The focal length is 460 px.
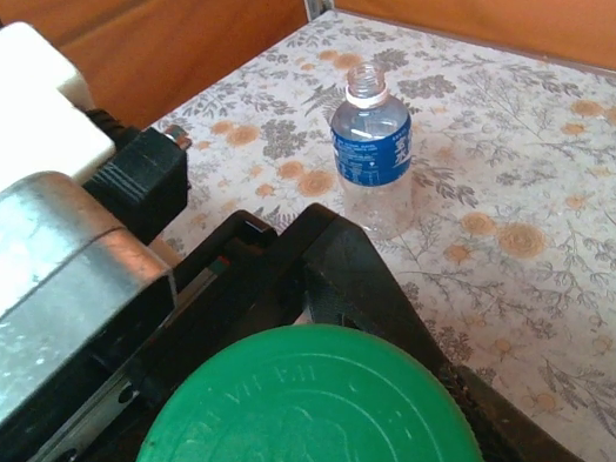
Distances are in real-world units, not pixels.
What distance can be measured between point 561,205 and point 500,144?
3.98 inches

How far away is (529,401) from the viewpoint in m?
0.303

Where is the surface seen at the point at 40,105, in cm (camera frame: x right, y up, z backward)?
(-4.3, 2.0, -7.5)

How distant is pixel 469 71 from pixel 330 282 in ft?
1.785

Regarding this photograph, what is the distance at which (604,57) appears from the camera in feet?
1.789

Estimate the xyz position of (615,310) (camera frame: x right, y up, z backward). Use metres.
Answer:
(0.229, -0.059, -0.331)

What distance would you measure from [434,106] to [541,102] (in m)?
0.117

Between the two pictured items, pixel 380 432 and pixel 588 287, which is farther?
pixel 588 287

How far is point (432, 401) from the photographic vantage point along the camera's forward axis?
0.063 meters

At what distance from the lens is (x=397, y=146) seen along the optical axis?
0.347 meters

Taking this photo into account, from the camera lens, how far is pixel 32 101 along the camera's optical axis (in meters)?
0.075

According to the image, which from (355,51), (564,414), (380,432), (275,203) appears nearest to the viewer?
(380,432)

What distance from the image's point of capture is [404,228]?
0.426 meters

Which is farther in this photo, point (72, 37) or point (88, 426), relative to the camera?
point (72, 37)

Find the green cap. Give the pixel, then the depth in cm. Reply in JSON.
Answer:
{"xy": [310, 435], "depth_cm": 5.9}

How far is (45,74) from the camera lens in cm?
7.7

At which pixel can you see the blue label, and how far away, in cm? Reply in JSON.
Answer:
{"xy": [372, 152], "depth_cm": 34.5}

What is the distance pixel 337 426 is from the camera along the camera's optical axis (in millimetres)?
60

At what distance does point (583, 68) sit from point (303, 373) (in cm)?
60.7
